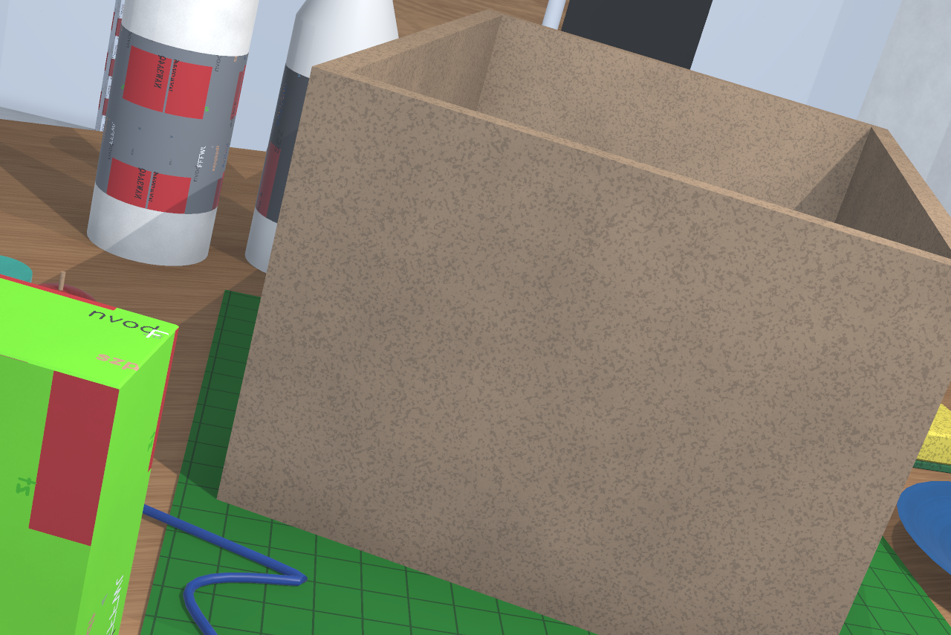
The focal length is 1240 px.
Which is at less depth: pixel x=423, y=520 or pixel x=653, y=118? pixel x=423, y=520
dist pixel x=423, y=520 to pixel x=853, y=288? around 0.226 m
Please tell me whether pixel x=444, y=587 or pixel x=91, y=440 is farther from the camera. pixel x=444, y=587
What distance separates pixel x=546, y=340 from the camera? around 0.552 m
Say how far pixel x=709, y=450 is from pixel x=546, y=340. around 0.088 m
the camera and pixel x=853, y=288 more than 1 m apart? no
